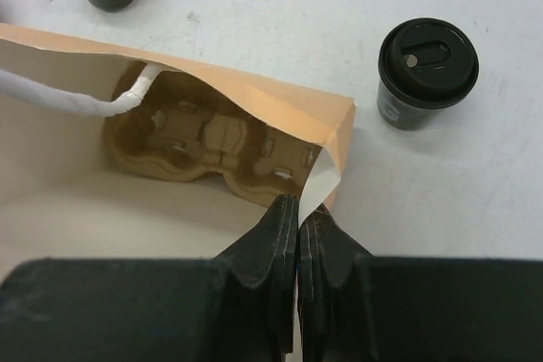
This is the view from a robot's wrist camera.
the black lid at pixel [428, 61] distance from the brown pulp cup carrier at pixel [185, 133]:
222 mm
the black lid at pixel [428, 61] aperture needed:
86 mm
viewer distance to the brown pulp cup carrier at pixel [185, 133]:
336 mm
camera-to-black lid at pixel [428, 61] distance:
324 mm
